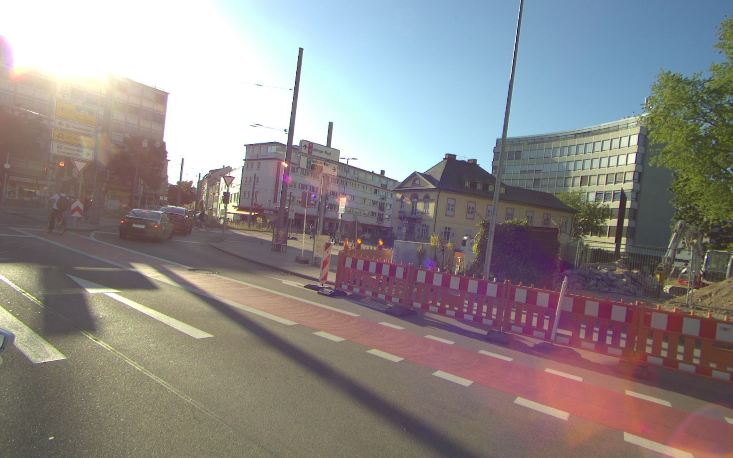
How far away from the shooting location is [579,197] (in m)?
66.1

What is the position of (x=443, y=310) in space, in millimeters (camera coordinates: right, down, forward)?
(1626, 1498, 8186)

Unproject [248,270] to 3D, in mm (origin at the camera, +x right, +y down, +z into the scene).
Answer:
(-4010, 1011, 12651)

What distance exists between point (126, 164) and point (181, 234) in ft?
118

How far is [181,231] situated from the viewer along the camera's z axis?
953 inches

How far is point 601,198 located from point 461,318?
7979 cm

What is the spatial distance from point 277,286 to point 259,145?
6963 centimetres

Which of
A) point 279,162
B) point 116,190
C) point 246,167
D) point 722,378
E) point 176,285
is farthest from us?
point 246,167

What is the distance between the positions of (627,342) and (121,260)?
12.9 metres

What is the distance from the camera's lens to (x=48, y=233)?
14887mm

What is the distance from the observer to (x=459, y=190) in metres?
56.1

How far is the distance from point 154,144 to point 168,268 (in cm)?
5437

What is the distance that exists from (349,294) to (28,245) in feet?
32.5

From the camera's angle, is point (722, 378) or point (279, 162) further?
point (279, 162)

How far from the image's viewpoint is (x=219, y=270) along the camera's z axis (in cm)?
1179

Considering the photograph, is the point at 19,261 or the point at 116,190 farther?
the point at 116,190

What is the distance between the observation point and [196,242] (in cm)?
2092

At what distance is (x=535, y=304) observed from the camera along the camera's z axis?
7.20 metres

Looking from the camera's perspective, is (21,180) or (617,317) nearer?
(617,317)

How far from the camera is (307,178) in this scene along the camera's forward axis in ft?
256

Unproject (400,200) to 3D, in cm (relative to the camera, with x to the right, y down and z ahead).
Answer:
(535, -617, 6224)

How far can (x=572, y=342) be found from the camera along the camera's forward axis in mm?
6795

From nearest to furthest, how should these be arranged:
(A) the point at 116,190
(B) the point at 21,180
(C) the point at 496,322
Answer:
1. (C) the point at 496,322
2. (B) the point at 21,180
3. (A) the point at 116,190
